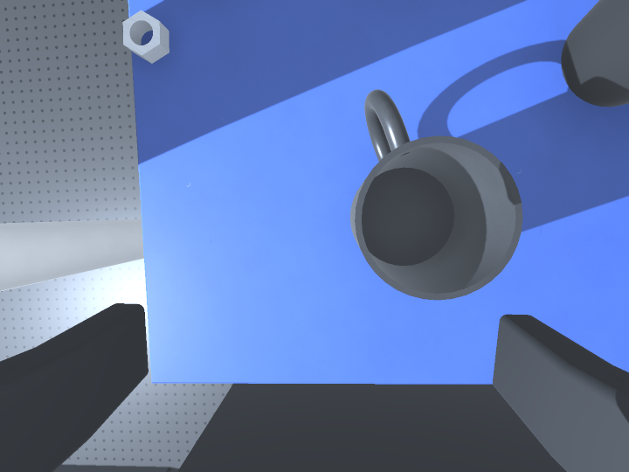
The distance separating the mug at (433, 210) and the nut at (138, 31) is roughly 9.4 inches.
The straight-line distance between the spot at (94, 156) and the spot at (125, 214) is 7.3 inches.
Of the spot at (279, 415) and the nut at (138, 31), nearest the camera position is the nut at (138, 31).
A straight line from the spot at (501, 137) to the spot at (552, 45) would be 2.6 inches long.
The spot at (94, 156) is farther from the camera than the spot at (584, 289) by 30.8 inches.
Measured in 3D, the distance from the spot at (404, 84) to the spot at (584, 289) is 7.3 inches.
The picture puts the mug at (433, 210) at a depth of 9.6 inches.
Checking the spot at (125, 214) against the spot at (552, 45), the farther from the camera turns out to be the spot at (125, 214).
